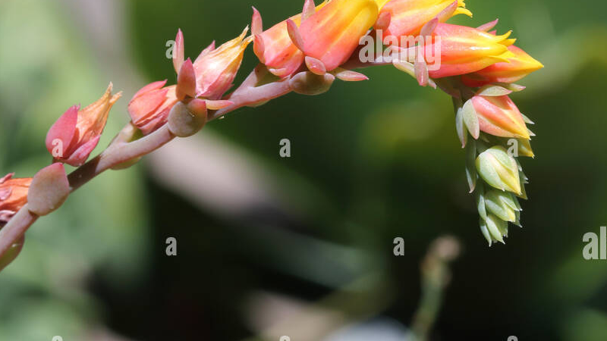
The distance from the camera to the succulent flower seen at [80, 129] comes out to 6 inches.
